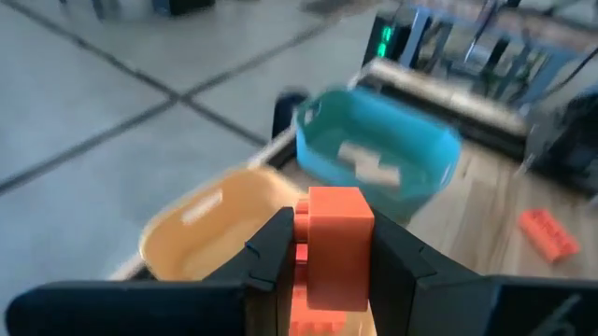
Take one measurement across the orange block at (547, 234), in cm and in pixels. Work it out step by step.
Actual size: about 4.3 cm
Opposite edges: (536, 246), (559, 223)
Apparent size = sqrt((559 - 536)^2 + (246 - 223)^2) = 33 px
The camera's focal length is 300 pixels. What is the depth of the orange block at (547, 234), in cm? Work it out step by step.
Depth = focal length * actual size / apparent size = 300 * 4.3 / 33 = 39.1 cm
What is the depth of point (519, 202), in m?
0.449
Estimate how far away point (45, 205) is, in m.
1.272
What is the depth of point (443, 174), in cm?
41.6
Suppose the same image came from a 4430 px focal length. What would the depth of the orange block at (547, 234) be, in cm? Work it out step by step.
Depth = focal length * actual size / apparent size = 4430 * 4.3 / 33 = 577.2 cm
